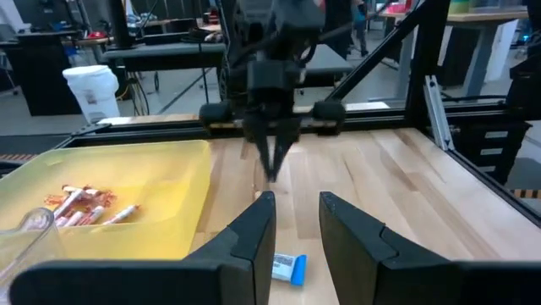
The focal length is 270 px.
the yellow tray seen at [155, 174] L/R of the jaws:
left
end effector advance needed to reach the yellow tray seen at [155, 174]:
31.5 cm
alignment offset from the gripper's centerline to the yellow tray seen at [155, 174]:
20.6 cm left, 12.8 cm down
